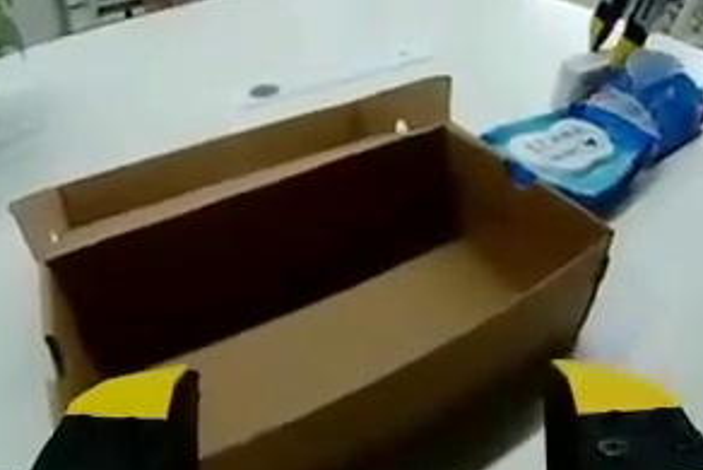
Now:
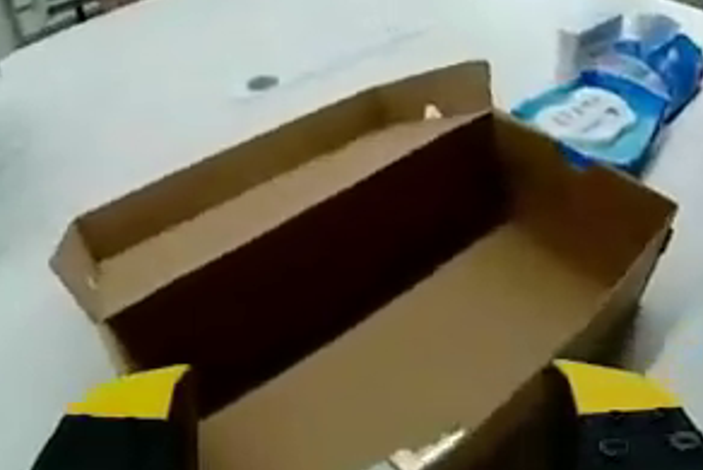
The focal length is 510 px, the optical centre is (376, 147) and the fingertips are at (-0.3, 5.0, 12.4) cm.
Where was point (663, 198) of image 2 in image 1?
[593, 222]
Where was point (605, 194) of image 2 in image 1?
[540, 213]
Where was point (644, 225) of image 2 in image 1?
[572, 246]
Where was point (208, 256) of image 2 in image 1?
[151, 219]
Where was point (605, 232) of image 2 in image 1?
[536, 250]
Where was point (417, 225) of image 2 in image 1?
[361, 226]
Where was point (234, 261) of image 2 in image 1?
[175, 227]
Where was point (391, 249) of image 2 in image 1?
[332, 245]
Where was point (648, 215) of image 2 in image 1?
[578, 237]
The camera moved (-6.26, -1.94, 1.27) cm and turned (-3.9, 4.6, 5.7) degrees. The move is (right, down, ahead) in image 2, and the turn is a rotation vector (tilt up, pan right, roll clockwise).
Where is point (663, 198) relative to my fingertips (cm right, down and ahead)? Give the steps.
In image 1: (593, 222)
Lens distortion: too large to triangulate
Depth ≈ 26.3 cm
Right of the camera ≈ 16.8 cm
Down from the camera ≈ 3.0 cm
Offset = (right, down, depth) − fingertips = (16.8, 3.0, 26.3) − (-0.3, 5.0, 12.4) = (17.1, -2.0, 13.9) cm
Is that point where the fingertips would close? no
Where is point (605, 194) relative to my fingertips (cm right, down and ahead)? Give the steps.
In image 1: (540, 213)
Lens distortion: too large to triangulate
Depth ≈ 29.8 cm
Right of the camera ≈ 14.5 cm
Down from the camera ≈ 3.0 cm
Offset = (right, down, depth) − fingertips = (14.5, 3.0, 29.8) − (-0.3, 5.0, 12.4) = (14.8, -2.0, 17.4) cm
Is that point where the fingertips would close? no
